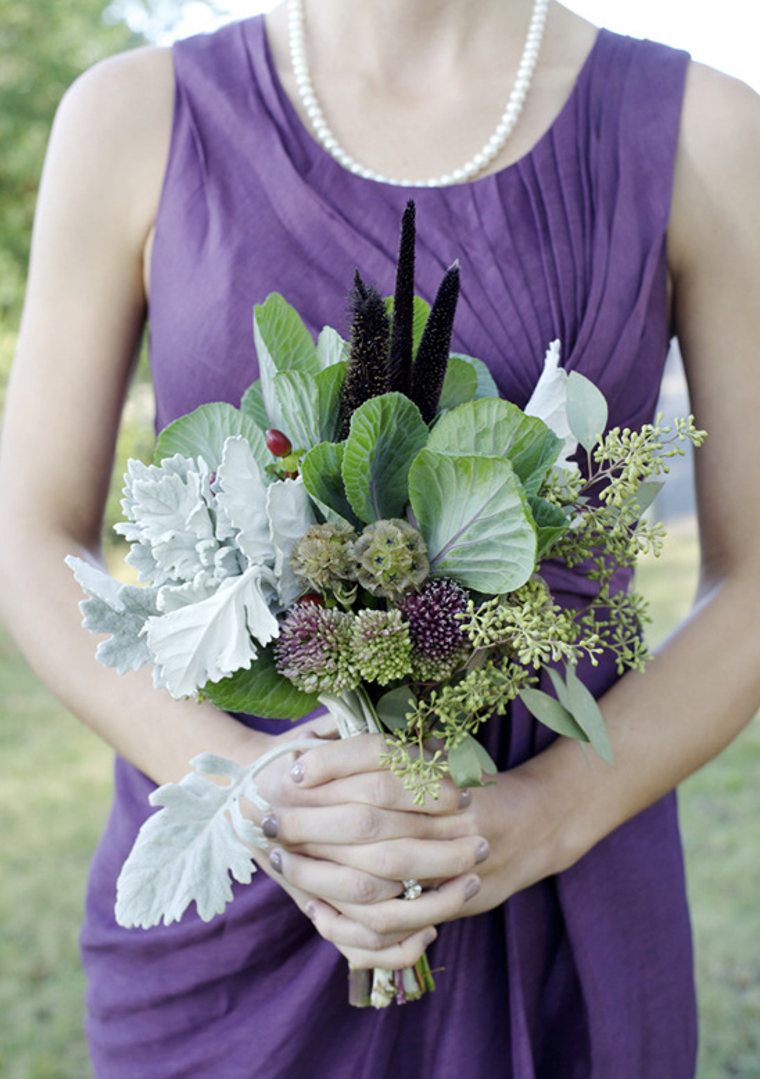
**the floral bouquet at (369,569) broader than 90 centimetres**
no

